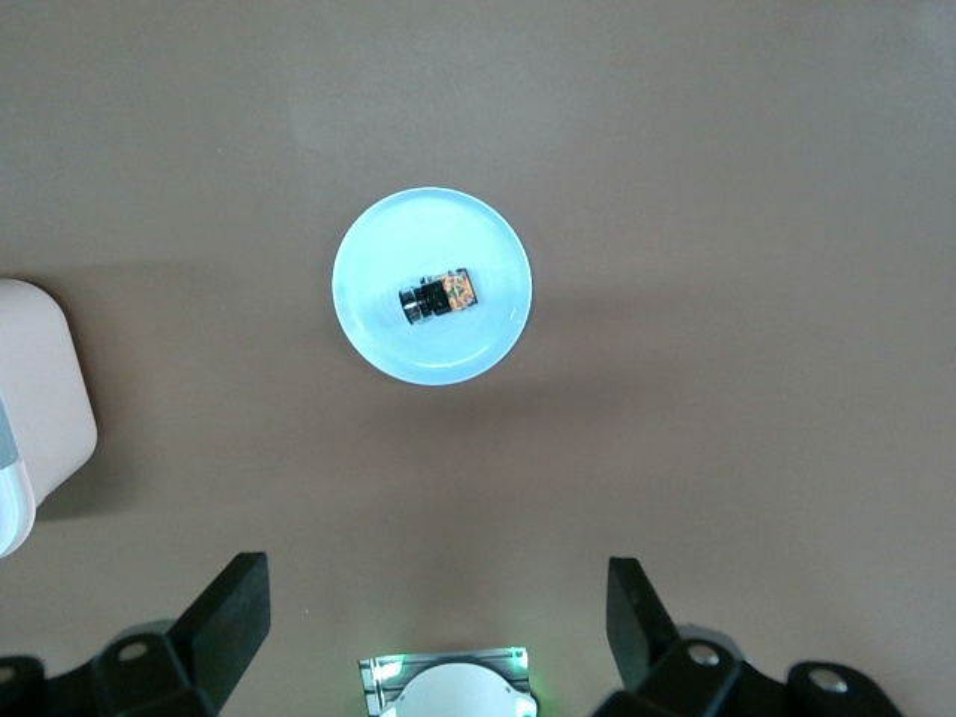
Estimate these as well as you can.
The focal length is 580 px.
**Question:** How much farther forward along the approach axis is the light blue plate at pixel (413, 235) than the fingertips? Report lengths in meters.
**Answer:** 0.390m forward.

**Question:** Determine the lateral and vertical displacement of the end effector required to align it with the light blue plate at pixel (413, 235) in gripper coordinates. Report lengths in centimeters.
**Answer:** Move 4.9cm left and 13.2cm up.

